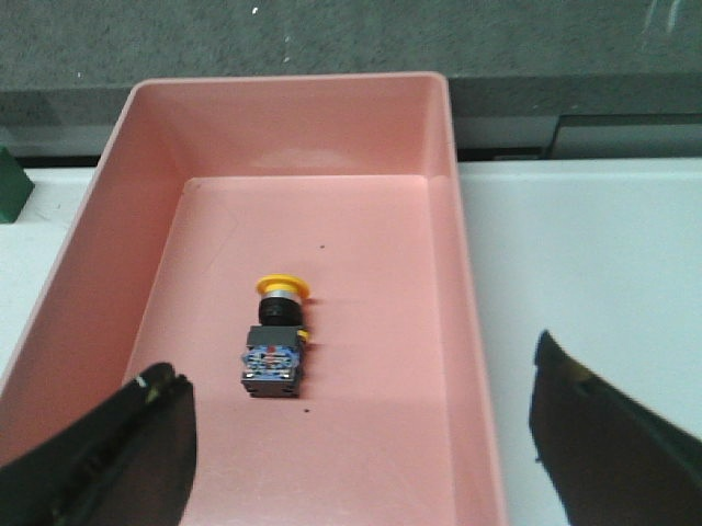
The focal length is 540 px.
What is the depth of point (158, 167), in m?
0.436
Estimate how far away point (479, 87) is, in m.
0.421
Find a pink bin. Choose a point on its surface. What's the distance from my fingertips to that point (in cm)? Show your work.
Where the fingertips would meet: at (361, 398), depth ≈ 11.7 cm
Pink bin: at (233, 181), depth ≈ 48.4 cm
Ahead = object depth - fingertip depth = 48.4 - 11.7 = 36.7 cm
Right of the fingertips ≈ -10.5 cm
Down from the fingertips ≈ -9.4 cm
Distance = sqrt(ahead^2 + right^2 + down^2) = sqrt(36.7^2 + (-10.5)^2 + (-9.4)^2) = 39.3 cm
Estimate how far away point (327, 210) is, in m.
0.457
